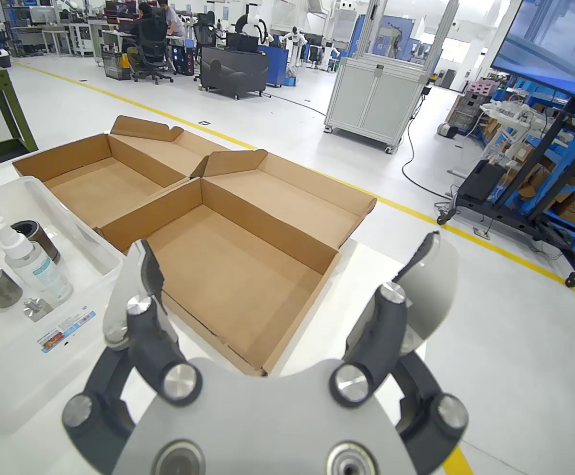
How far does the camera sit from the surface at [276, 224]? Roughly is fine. about 421 millimetres
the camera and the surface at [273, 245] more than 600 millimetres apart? no
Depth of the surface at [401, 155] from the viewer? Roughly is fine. about 2602 millimetres
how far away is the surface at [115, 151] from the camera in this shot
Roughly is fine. about 555 millimetres
